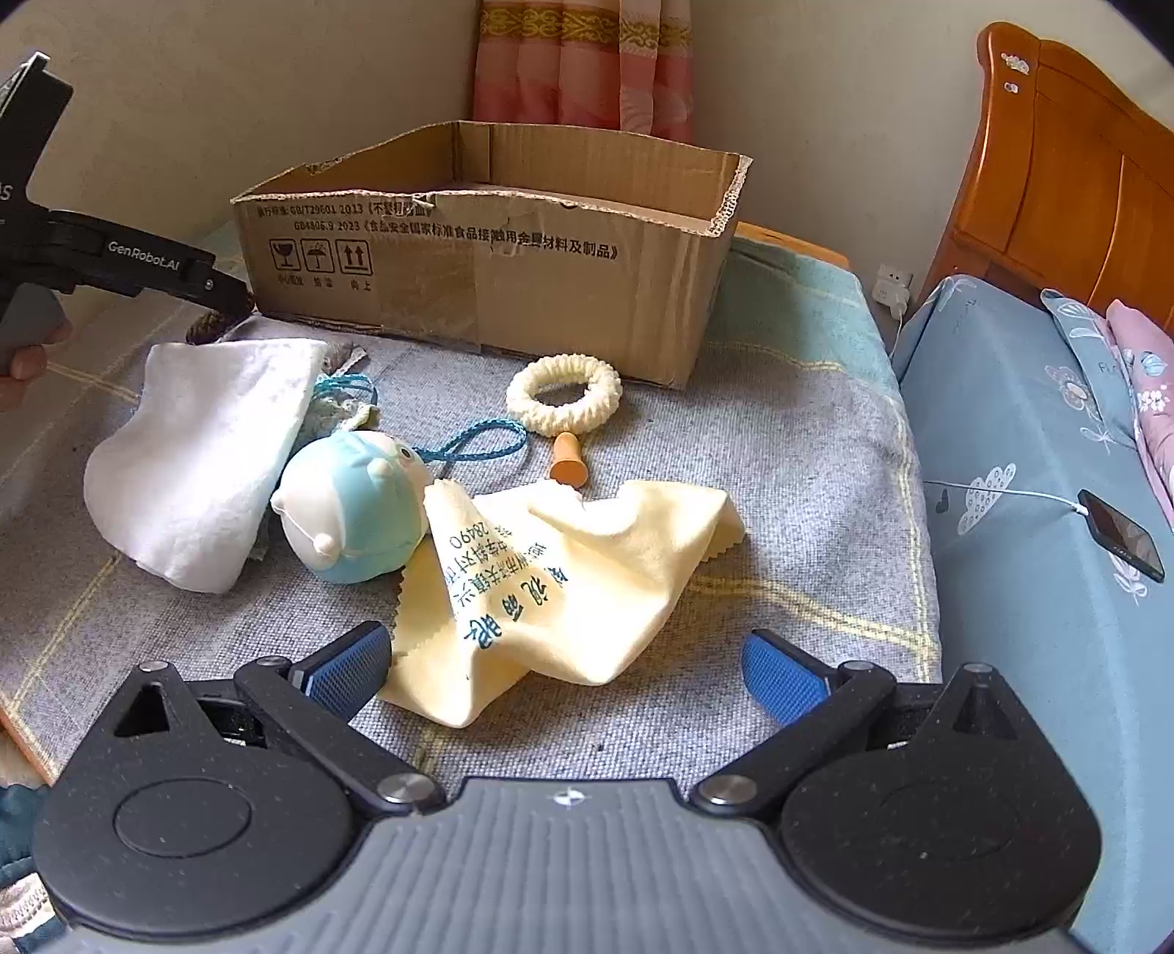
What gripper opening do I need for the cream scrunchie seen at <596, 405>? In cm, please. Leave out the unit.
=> 4.7
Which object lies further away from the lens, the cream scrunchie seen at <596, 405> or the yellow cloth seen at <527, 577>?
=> cream scrunchie
